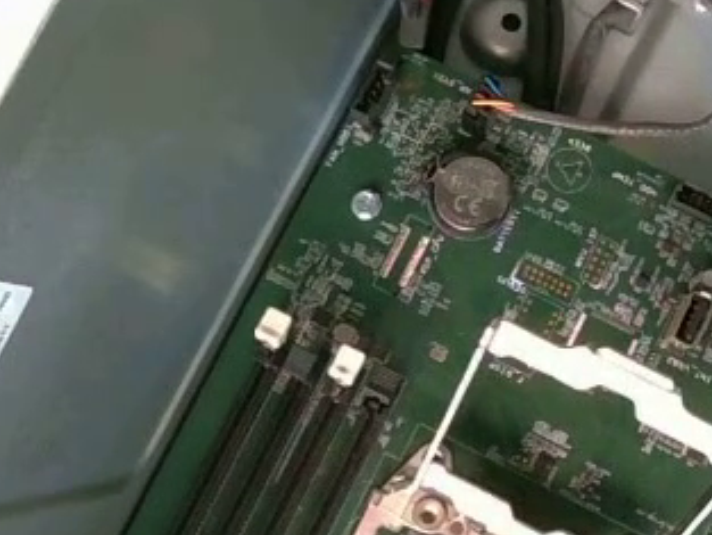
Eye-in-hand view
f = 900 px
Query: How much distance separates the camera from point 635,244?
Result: About 23.4 cm.
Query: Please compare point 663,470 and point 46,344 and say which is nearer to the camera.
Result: Point 46,344.
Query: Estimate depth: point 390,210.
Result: About 24.3 cm.
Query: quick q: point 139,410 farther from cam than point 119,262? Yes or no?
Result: Yes.
